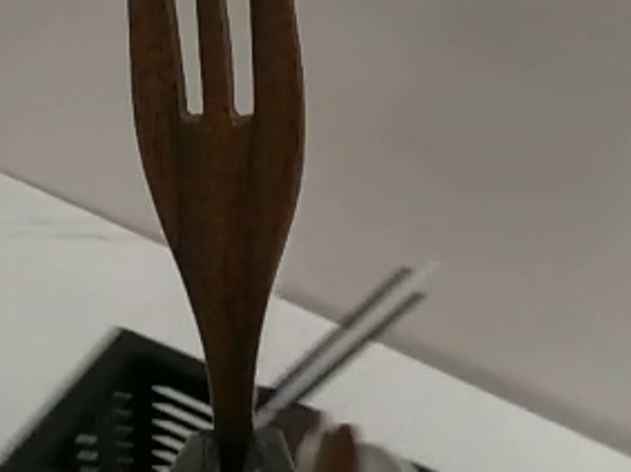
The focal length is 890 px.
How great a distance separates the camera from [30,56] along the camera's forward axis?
0.62 meters

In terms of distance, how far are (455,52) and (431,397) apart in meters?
0.23

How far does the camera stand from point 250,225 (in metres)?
0.13

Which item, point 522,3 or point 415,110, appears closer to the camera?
point 522,3

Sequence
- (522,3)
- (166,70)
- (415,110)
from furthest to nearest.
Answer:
(415,110) > (522,3) > (166,70)

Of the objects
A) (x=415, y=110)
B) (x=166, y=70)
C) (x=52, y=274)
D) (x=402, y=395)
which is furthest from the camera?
(x=52, y=274)

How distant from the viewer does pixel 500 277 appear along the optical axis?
0.55 meters

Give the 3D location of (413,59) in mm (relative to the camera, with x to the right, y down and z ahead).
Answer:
(52, -95, 493)

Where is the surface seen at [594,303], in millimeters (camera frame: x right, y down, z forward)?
(164, 41, 526)

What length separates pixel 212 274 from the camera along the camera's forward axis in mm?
132

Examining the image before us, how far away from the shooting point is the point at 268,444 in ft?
0.44

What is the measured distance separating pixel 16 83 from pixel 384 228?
292 millimetres

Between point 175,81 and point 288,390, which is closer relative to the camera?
point 175,81

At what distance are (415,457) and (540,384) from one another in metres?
0.10

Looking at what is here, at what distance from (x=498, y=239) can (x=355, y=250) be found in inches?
3.88

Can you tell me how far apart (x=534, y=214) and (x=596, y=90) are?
0.08m

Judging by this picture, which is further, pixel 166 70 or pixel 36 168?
pixel 36 168

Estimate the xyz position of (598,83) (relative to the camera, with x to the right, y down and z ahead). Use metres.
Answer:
(0.140, -0.075, 0.456)

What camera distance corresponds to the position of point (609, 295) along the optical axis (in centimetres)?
51.9

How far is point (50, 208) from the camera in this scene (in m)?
0.68

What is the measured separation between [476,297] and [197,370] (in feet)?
0.75

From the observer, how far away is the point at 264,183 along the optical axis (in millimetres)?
128

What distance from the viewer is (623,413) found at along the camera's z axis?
0.56 meters
